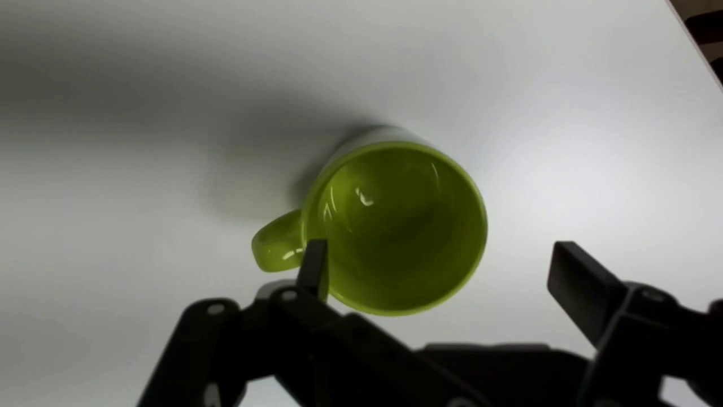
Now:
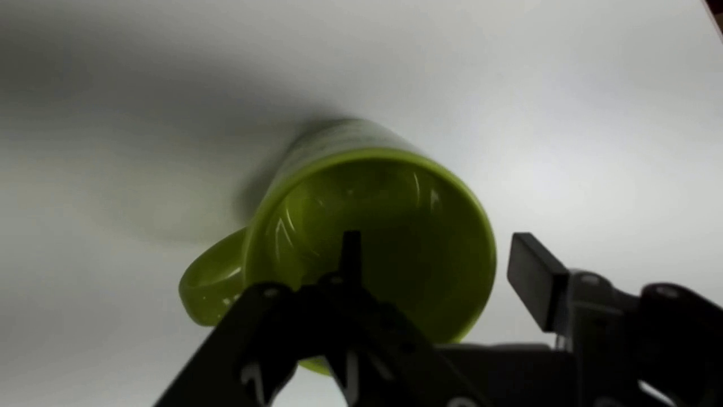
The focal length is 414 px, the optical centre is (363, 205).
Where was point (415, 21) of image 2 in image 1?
[442, 47]
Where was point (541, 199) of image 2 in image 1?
[549, 200]
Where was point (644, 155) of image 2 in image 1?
[644, 165]
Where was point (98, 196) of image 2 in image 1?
[184, 180]
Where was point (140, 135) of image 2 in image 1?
[220, 132]
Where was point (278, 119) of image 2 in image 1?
[328, 123]
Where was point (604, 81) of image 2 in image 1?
[606, 99]
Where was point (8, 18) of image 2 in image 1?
[133, 42]
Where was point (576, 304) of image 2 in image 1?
on the gripper
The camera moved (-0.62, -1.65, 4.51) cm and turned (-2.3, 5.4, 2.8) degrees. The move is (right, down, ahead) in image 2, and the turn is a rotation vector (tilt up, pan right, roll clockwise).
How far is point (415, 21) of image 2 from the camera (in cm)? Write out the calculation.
Same point in image 1: (442, 47)
Lens distortion: small
With the camera's turn undone = (442, 47) rotated by (2.3, -5.4, -2.8) degrees = (395, 27)
Parallax in x = 395 - 415 = -20 px
Pixels from centre = 395 - 363 = 32 px
Depth = (focal length * move right - pixels from centre * move ahead) / parallax = (414 * (-0.62) - 32 * 4.51) / (-20) = (-256.68 - 144.32) / (-20) = -401 / (-20) = 20.1 cm
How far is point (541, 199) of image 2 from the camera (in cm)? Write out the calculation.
Same point in image 1: (549, 200)
Lens distortion: small
With the camera's turn undone = (549, 200) rotated by (2.3, -5.4, -2.8) degrees = (503, 176)
Parallax in x = 503 - 541 = -38 px
Pixels from centre = 503 - 363 = 140 px
Depth = (focal length * move right - pixels from centre * move ahead) / parallax = (414 * (-0.62) - 140 * 4.51) / (-38) = (-256.68 - 631.4) / (-38) = -888.08 / (-38) = 23.4 cm
